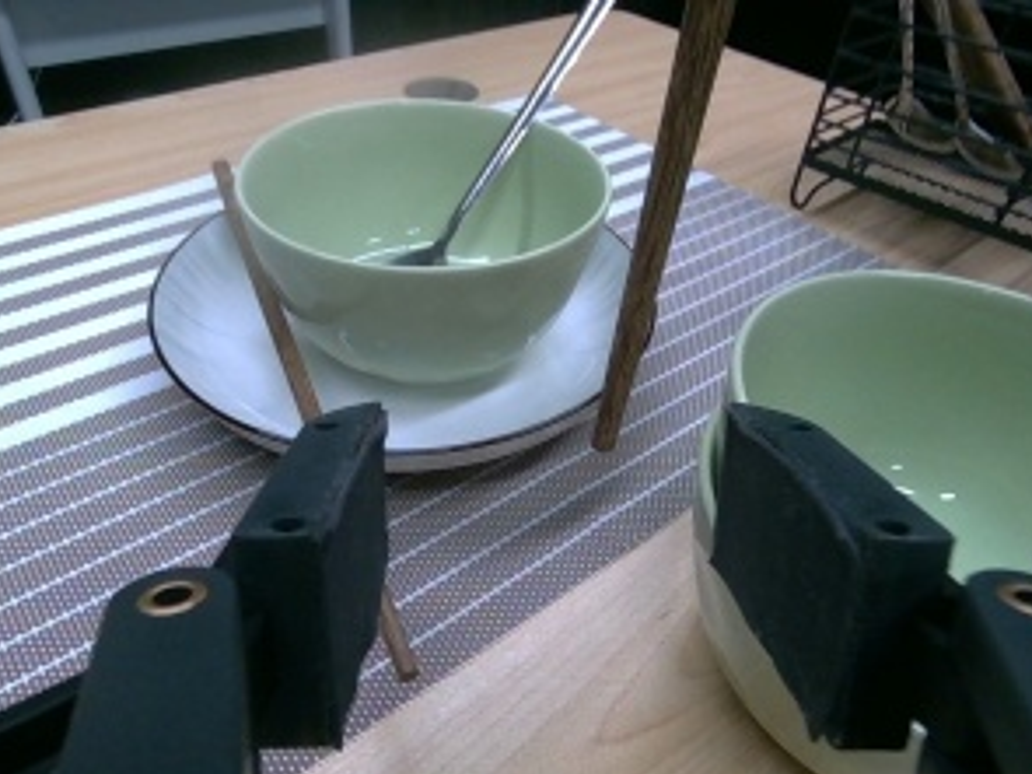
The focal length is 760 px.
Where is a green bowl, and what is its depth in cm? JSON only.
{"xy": [351, 183], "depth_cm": 28.9}
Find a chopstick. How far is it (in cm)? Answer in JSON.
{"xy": [302, 372], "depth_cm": 22.7}
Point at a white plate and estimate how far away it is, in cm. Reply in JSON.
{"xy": [481, 415], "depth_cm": 26.1}
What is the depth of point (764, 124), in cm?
48.6
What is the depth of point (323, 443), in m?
0.092
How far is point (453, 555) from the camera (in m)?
0.227
